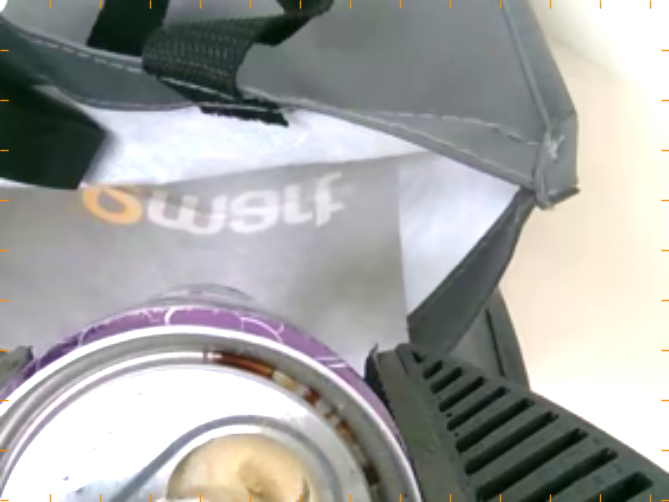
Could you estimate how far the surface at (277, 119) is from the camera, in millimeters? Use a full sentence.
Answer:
The surface at (277, 119) has a depth from the camera of 226 millimeters.
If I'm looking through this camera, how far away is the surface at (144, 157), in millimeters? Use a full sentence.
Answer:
Measured from the camera, the surface at (144, 157) is 243 millimeters away.
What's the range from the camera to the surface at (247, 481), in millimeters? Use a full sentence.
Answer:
The distance between the camera and the surface at (247, 481) comes out to 80 millimeters.
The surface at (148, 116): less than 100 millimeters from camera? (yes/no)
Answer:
no
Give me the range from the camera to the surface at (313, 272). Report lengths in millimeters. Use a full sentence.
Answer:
From where the picture was taken, the surface at (313, 272) is about 389 millimeters away.
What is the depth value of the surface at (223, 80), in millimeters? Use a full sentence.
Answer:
From the viewpoint of this photo, the surface at (223, 80) is 206 millimeters away.
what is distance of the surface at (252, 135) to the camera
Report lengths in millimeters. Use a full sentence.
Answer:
The distance between the lens and the surface at (252, 135) is 236 millimeters.
